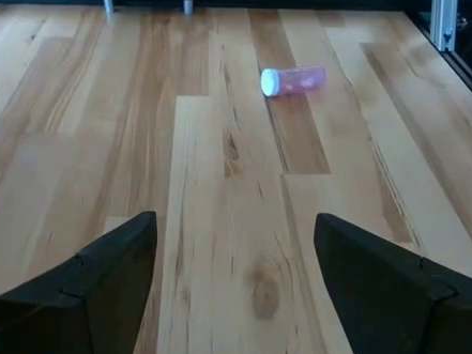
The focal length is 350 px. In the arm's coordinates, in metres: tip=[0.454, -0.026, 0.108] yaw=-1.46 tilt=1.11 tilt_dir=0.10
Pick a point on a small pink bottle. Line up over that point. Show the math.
Small pink bottle: at (284, 81)
Where the gripper would land: (226, 347)
Offset right in the image ≈ 0.063 m
Offset up in the image ≈ 0.234 m
Image right, in the arm's axes = (cos(yaw), sin(yaw)) = (cos(-1.46), sin(-1.46)) = (0.111, -0.994)
Image up, in the arm's axes = (-sin(yaw), cos(yaw)) = (0.994, 0.111)
Move = offset right * image right + offset up * image up = 0.063 * (0.111, -0.994) + 0.234 * (0.994, 0.111) = (0.240, -0.037) m
Target = tip + move = (0.454, -0.026) + (0.240, -0.037) = (0.694, -0.063) m
Distance to move = sqrt(0.240^2 + (-0.037)^2) = 0.243 m
Lined up before moving (within 0.02 m)? 0.243 >= 0.02, so no
